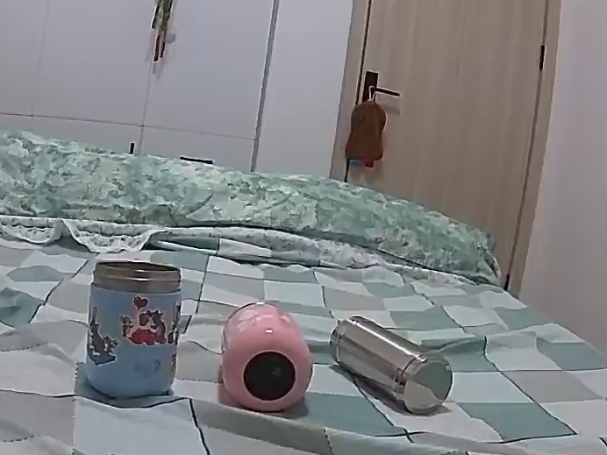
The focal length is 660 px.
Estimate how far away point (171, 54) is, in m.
2.31
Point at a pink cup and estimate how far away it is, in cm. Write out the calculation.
Pixel: (265, 370)
Edge pixels: (222, 357), (310, 357)
Apparent size = 310 - 222 = 88 px
Physical size: about 7.8 cm
Depth = focal length * physical size / apparent size = 660 * 7.8 / 88 = 58.5 cm
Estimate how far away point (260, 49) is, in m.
2.33
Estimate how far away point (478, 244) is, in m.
1.46
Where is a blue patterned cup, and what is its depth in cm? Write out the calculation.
Pixel: (133, 310)
Edge pixels: (130, 397), (137, 262)
Apparent size = sqrt((137 - 130)^2 + (397 - 262)^2) = 135 px
Physical size: about 11.6 cm
Depth = focal length * physical size / apparent size = 660 * 11.6 / 135 = 56.7 cm
